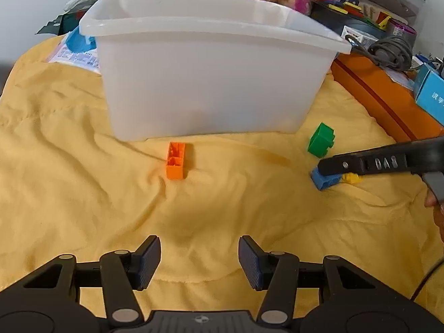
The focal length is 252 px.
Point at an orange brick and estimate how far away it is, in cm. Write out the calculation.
Position in the image: (176, 160)
Edge pixels: (174, 179), (176, 142)
Size in the image = √((176 − 174)² + (179 − 142)²) = 37 px
Real size ≈ 3.7 cm
Distance = focal length × real size / size in the image = 252 × 3.7 / 37 = 25.2 cm
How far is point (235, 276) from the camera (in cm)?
18.6
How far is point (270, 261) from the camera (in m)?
0.103
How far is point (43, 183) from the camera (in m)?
0.210
